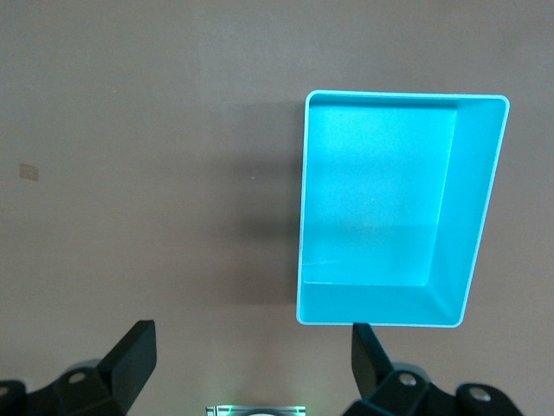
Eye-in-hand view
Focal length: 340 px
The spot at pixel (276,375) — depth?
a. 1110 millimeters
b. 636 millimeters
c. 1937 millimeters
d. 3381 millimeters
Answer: b. 636 millimeters
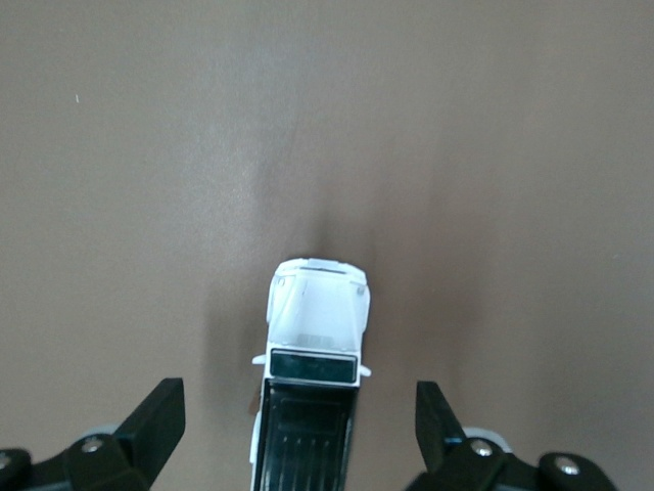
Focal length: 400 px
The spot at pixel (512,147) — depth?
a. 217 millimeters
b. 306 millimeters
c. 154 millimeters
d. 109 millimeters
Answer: a. 217 millimeters
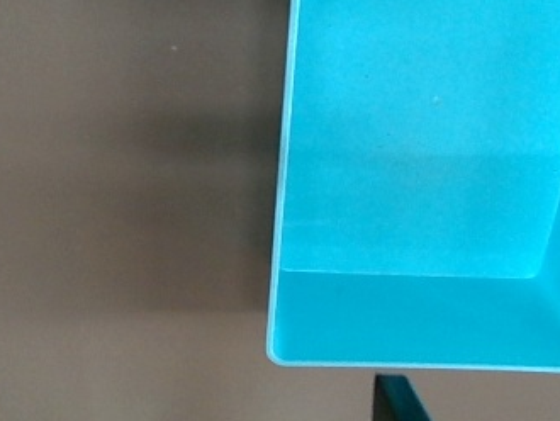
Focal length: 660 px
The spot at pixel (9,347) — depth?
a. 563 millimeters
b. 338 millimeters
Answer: a. 563 millimeters
